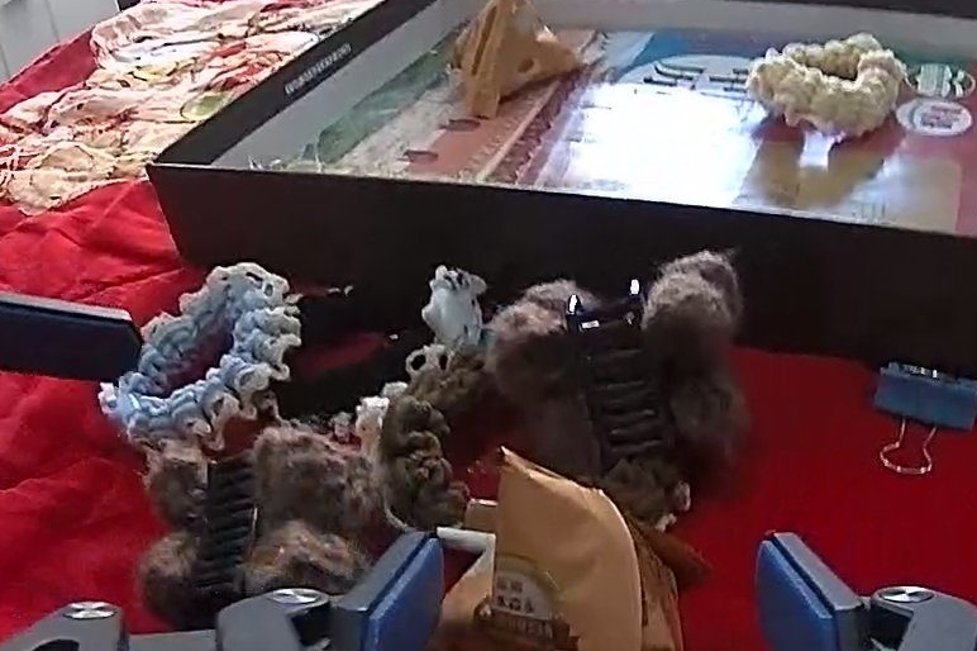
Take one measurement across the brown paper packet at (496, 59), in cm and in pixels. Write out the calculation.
Actual span: about 4.4 cm
Opposite edges: (457, 89), (542, 25)
Apparent span = sqrt((542 - 457)^2 + (89 - 25)^2) = 106 px
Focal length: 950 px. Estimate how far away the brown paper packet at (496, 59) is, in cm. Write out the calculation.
Depth = focal length * actual span / apparent span = 950 * 4.4 / 106 = 39.4 cm
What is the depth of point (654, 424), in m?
0.204
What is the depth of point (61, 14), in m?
2.414
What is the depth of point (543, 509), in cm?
15.6
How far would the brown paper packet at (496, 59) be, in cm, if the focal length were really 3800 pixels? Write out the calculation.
Depth = focal length * actual span / apparent span = 3800 * 4.4 / 106 = 157.7 cm
